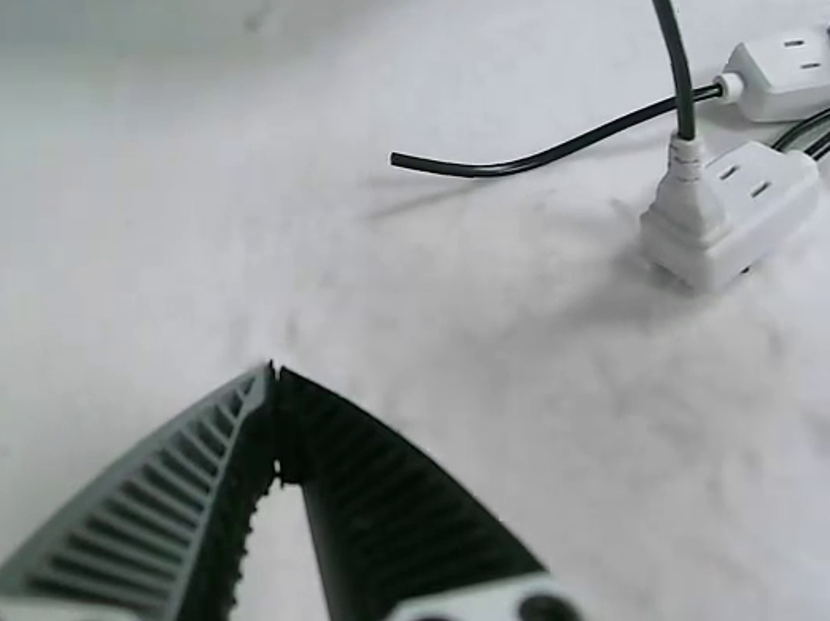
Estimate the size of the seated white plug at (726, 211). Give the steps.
Physical size ≈ 4.3 cm
Edge pixels: (658, 186), (786, 234)
Size in the image = √((786 − 658)² + (234 − 186)²) = 137 px
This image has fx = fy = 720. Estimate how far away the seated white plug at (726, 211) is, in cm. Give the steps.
Depth = focal length × physical size ÷ size in the image = 720 × 4.3 ÷ 137 = 22.6 cm
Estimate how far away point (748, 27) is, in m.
0.296
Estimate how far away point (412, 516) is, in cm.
9.2
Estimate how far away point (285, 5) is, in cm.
37.9
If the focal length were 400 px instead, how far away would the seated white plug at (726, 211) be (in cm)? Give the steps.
Depth = focal length × physical size ÷ size in the image = 400 × 4.3 ÷ 137 = 12.6 cm
